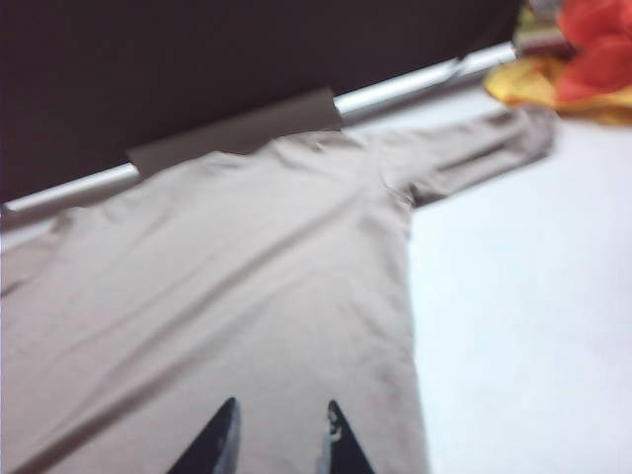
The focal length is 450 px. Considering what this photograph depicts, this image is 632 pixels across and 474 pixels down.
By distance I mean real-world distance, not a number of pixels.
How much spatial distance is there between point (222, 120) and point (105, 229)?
263 mm

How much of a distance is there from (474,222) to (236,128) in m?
0.47

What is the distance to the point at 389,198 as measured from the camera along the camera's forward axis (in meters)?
0.49

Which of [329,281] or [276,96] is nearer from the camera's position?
[329,281]

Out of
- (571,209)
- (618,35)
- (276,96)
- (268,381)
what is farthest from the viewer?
(276,96)

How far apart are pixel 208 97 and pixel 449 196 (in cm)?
45.7

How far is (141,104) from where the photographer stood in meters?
0.74

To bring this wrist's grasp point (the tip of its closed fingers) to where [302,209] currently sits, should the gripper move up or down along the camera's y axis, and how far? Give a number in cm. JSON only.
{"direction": "up", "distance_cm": 6.8}

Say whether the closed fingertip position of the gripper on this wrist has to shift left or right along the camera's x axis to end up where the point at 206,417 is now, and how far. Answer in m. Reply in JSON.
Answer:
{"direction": "left", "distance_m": 0.074}

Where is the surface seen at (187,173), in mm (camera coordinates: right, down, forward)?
(-208, -96, 694)

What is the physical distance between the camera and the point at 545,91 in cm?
58.1

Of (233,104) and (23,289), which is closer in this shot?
(23,289)

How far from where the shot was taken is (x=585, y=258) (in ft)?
1.15

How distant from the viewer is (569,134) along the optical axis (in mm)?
503

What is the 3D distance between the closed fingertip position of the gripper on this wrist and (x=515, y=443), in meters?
0.21

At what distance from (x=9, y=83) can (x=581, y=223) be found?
0.79 m

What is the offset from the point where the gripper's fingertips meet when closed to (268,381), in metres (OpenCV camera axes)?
(-0.031, 0.072, 0.241)

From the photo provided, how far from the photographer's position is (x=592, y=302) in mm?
312

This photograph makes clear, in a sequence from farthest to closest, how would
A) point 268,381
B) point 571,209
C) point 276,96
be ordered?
point 276,96 → point 571,209 → point 268,381

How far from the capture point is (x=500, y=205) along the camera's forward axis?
435 millimetres

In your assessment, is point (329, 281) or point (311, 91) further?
point (311, 91)

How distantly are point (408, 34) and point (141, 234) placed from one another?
1.647 ft

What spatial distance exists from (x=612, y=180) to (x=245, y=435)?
1.279ft

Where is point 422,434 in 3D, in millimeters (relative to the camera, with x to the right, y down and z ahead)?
(59, 117, 265)

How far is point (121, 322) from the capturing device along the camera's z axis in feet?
1.50

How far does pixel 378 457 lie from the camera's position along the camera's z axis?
263 mm

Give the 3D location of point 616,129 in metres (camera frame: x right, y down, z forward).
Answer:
(0.315, -0.113, 0.482)
